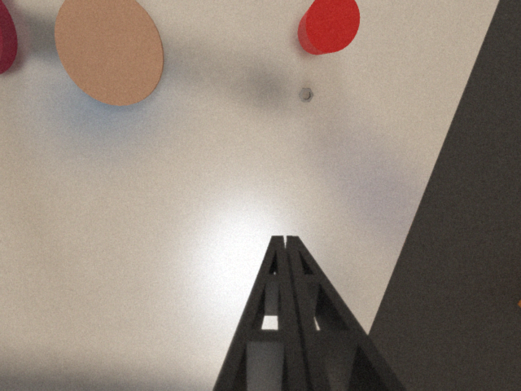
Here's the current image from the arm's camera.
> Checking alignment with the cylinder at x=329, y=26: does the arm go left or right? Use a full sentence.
Relative to my fingers, the cylinder at x=329, y=26 is on my right.
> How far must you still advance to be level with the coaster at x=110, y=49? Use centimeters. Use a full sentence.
Only counting the approach direction, the coaster at x=110, y=49 is forward of the fingertip plane by 21 cm.
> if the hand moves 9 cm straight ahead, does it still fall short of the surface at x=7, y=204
yep
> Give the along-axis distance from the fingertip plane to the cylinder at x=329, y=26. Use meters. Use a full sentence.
For the fingertips to be even with the cylinder at x=329, y=26, the arm must advance 0.15 m.
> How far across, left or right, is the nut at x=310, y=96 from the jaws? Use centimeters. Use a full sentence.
Measured sideways from the fingers, the position of the nut at x=310, y=96 is 4 cm right.
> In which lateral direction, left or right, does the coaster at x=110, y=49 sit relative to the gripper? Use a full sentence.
Horizontally, the coaster at x=110, y=49 is offset from the gripper to the left.
